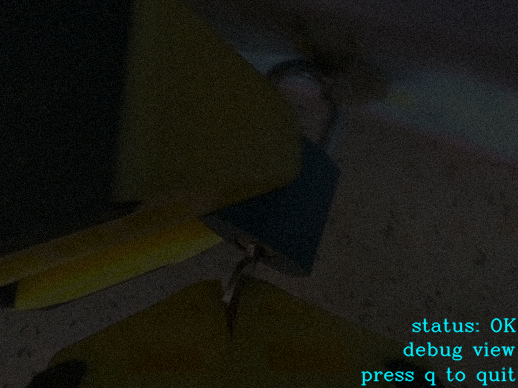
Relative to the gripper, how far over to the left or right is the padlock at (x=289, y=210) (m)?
0.010 m to the right
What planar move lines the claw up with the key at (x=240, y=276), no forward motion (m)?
0.001 m to the right, then 0.008 m up
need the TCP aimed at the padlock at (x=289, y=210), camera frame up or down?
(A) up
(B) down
(A)
